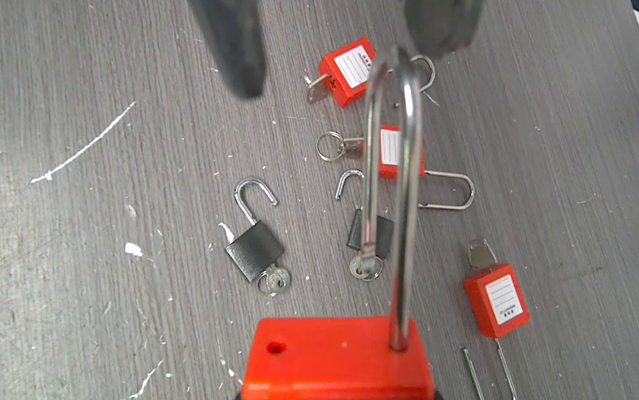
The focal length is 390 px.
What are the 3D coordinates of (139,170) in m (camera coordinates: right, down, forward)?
(-0.125, -0.020, 0.274)

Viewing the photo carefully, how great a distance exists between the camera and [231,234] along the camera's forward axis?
0.28 m

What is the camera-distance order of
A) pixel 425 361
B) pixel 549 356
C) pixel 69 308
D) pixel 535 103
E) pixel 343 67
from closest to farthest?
1. pixel 425 361
2. pixel 69 308
3. pixel 343 67
4. pixel 549 356
5. pixel 535 103

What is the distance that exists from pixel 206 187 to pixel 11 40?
15.8 cm

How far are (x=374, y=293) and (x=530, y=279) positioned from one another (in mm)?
156

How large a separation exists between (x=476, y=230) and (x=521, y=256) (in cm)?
5.1

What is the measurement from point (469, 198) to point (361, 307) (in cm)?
13.6

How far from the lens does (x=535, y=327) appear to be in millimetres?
338

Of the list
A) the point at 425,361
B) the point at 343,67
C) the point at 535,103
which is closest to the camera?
the point at 425,361

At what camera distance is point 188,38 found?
30.2 cm

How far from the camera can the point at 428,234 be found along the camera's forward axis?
1.069 feet

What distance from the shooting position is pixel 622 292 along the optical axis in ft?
1.23

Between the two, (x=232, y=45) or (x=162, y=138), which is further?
(x=162, y=138)

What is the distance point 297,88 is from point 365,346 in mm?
262

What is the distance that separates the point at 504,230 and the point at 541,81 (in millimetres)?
169

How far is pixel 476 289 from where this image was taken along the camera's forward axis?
310 millimetres

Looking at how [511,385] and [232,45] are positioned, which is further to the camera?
[511,385]

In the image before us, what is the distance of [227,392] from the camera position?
0.26 metres

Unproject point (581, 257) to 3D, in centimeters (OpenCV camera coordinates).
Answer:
(25.7, 5.3, 36.8)

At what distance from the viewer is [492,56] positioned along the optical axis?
0.39 meters

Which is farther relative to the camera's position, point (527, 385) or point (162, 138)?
point (527, 385)

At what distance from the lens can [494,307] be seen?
0.31 m

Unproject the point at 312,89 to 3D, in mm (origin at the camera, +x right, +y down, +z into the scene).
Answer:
(-6, -83, 307)
